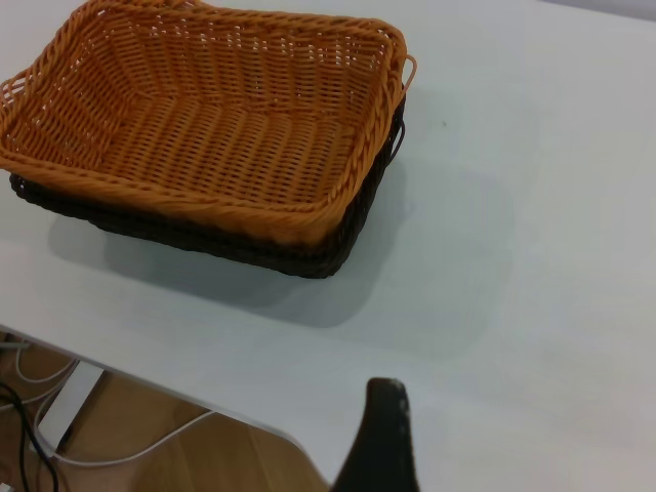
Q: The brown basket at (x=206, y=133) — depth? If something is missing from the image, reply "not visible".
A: Around 597 mm.
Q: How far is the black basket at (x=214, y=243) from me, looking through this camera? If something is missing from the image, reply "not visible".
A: Around 466 mm.
